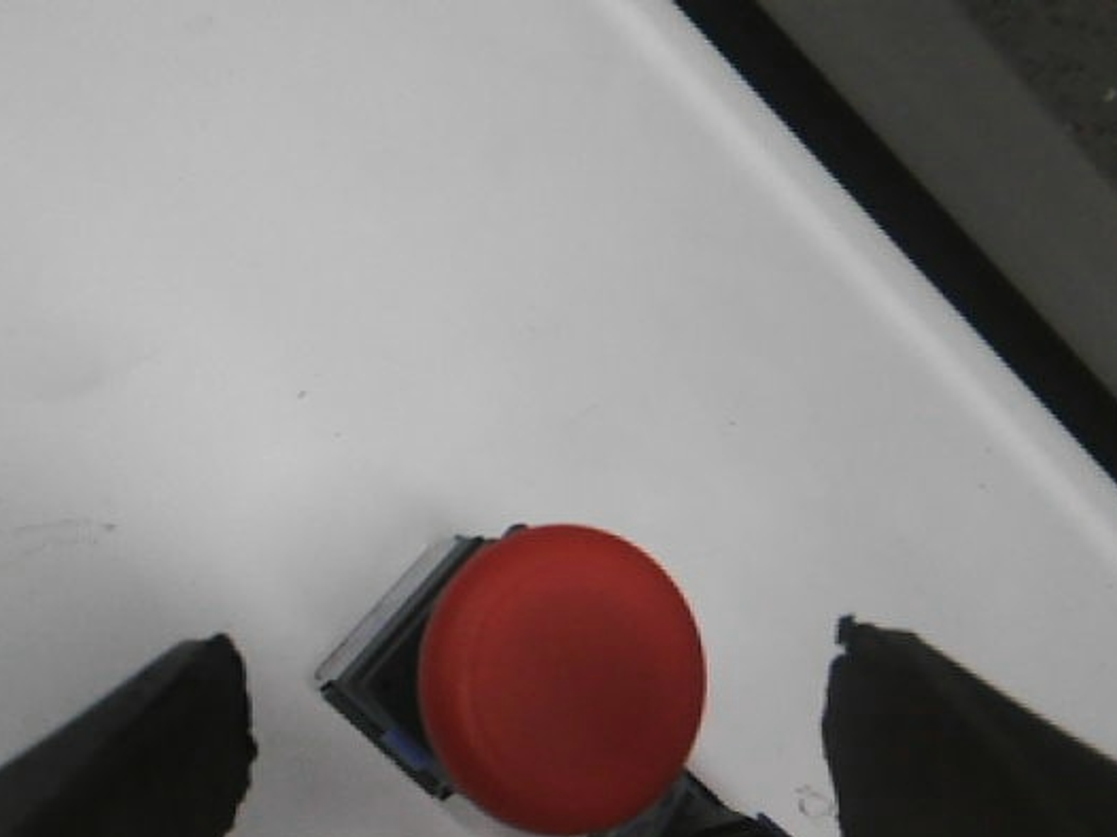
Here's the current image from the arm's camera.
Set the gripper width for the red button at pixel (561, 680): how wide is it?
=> about 38 millimeters
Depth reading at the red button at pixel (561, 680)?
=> about 131 millimeters
